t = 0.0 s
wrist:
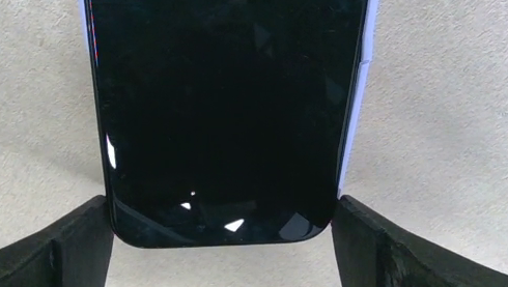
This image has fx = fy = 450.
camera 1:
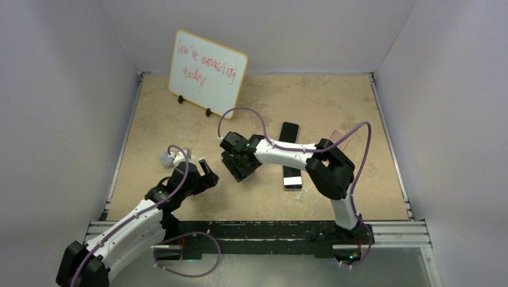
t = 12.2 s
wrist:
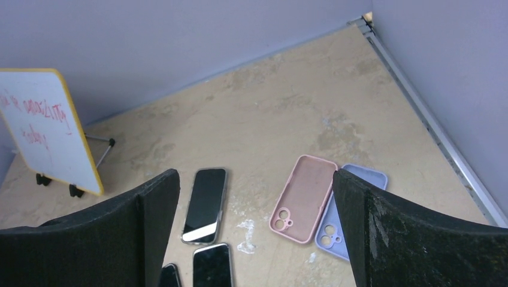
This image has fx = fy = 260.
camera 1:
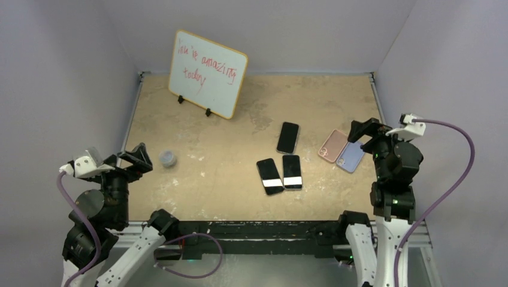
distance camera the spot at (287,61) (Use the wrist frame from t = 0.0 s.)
4.7 inches
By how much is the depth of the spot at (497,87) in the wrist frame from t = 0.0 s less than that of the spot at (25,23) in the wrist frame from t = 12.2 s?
15.6 inches
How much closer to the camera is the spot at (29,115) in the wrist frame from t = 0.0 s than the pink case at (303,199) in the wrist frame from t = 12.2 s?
12.2 inches
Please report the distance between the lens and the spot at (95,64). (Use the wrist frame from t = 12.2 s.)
25.5 inches
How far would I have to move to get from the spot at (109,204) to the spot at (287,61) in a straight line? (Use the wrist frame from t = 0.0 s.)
2.6 inches
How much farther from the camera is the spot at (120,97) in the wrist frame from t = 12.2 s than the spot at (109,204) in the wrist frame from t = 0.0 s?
24.0 inches
